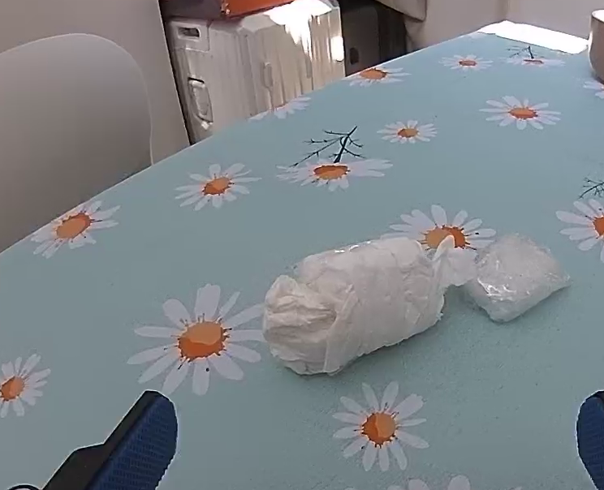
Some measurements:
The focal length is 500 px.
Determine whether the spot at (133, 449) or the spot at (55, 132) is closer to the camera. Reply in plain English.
That's the spot at (133, 449).

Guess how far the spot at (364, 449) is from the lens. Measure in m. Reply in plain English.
The depth is 0.168 m.

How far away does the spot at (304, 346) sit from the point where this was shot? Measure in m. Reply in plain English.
It's roughly 0.181 m from the lens.

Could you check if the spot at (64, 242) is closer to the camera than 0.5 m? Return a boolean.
true

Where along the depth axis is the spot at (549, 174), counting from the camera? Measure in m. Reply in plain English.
0.292 m, roughly.

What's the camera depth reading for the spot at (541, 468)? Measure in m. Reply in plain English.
Roughly 0.148 m.

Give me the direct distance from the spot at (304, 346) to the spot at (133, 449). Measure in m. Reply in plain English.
The distance is about 0.095 m.

